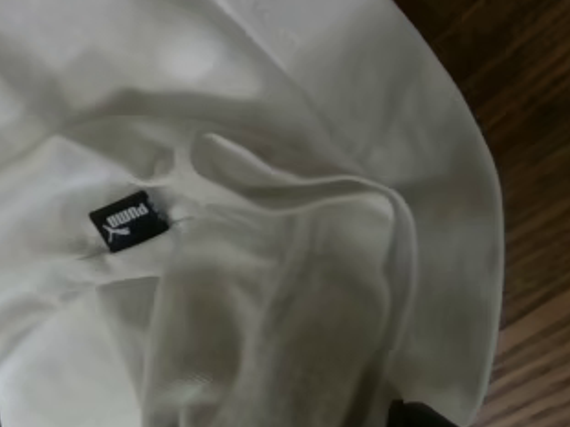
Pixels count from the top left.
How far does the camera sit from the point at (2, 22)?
6 inches
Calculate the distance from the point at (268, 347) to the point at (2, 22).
4 inches
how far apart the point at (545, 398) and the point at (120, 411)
5 inches
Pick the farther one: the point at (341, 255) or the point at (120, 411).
the point at (120, 411)
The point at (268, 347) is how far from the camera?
5 inches
